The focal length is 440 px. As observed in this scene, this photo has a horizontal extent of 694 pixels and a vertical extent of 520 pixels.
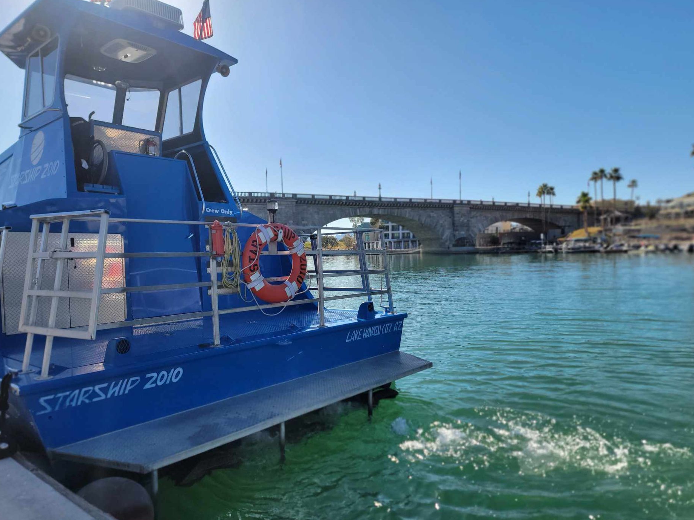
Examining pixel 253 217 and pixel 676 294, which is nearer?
pixel 253 217

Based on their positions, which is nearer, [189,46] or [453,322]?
[189,46]

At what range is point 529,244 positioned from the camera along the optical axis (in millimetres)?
64082

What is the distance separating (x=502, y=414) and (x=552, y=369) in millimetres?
2402

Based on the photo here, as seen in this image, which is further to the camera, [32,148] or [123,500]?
[32,148]

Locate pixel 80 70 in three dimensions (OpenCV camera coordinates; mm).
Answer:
(-3612, -2580, 5997)

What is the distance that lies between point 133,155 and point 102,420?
10.8ft

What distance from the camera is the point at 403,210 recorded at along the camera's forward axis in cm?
6278

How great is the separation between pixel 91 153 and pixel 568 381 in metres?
7.34

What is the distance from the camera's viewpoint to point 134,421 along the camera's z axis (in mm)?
3807

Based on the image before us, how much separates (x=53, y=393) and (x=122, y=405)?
0.56 metres

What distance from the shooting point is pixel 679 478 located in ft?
12.5

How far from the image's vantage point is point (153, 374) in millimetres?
3861

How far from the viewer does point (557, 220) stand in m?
34.1

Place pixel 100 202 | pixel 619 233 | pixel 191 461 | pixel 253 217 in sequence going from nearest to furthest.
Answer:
pixel 619 233 < pixel 191 461 < pixel 100 202 < pixel 253 217

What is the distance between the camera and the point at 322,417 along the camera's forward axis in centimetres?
534

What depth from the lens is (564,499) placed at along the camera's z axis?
3.61 meters

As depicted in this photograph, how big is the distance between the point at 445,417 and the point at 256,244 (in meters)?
3.16

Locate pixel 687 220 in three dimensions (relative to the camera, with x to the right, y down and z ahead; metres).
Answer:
(1.74, -0.20, 2.21)

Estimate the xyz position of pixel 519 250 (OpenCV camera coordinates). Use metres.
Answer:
(25.37, -1.38, 63.97)

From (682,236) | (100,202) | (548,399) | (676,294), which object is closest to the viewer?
(682,236)

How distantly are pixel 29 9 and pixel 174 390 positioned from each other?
14.8ft

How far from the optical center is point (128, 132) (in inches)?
237
